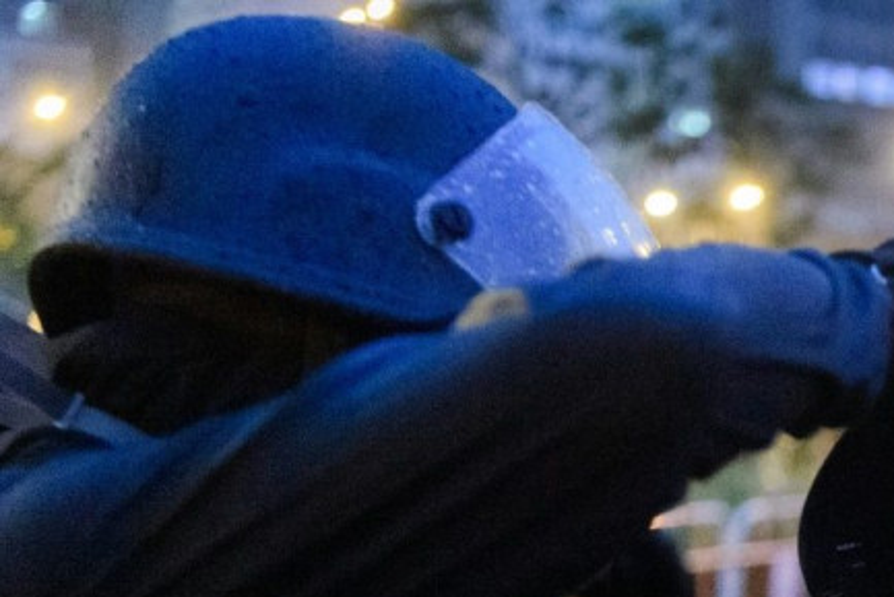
the blue helmet @ 281,170 long side: 22.9cm
the blue helmet @ 281,170 depth: 111.5cm
